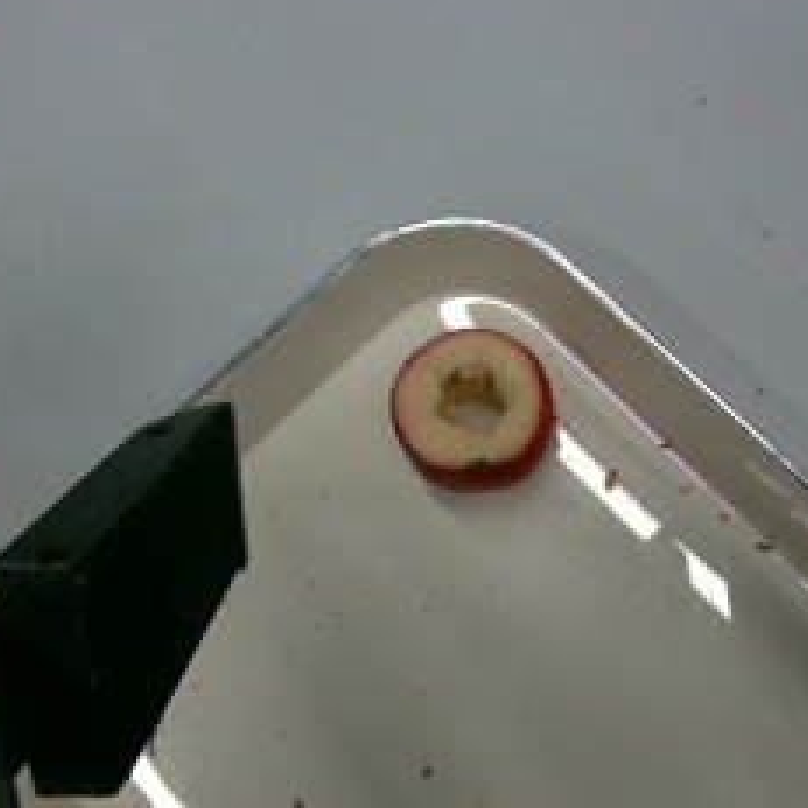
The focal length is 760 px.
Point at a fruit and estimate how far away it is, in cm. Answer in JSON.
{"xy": [470, 390], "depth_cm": 13.9}
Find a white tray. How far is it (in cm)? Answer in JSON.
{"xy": [568, 641], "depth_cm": 13.7}
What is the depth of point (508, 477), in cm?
13.4
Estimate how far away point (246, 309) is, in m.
0.171
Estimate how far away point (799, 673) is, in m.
0.129
